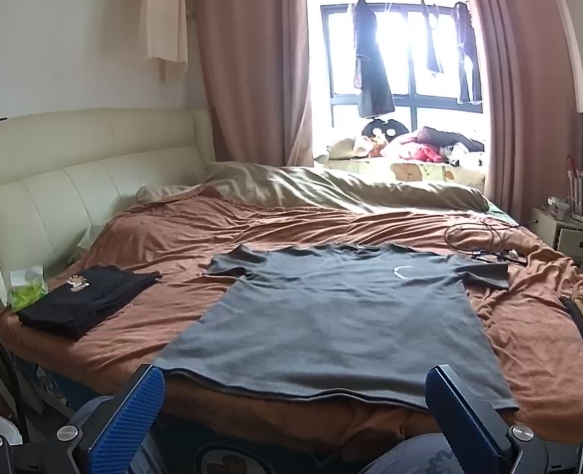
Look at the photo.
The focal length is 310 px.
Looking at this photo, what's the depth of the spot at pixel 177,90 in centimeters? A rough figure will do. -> Close to 185 centimeters.
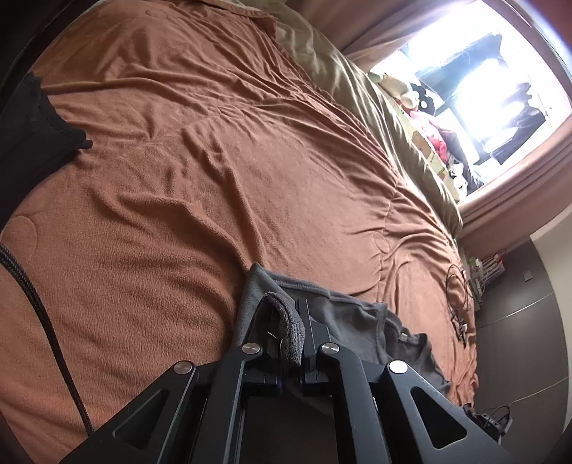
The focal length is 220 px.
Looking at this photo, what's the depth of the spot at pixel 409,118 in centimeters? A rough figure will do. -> Close to 108 centimeters.
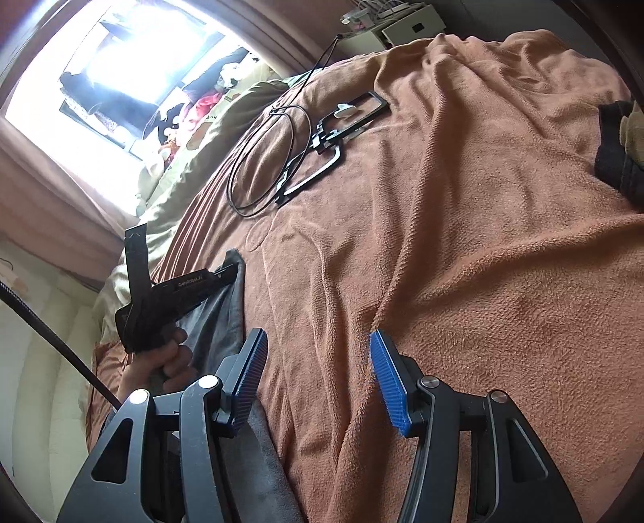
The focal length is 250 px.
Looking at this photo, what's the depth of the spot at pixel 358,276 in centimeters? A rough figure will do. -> Close to 17 centimeters.
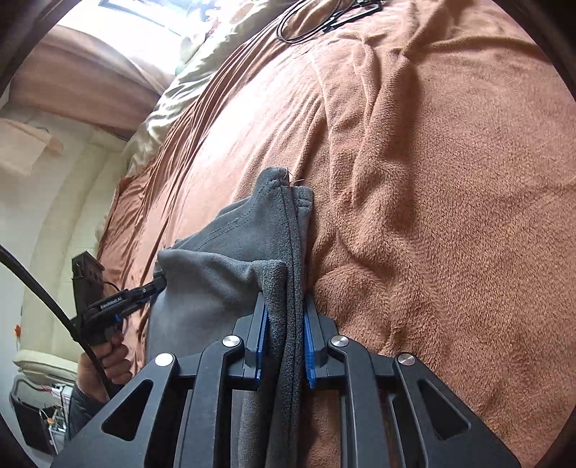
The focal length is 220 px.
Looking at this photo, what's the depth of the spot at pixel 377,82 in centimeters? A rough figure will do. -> Close to 9 centimeters.
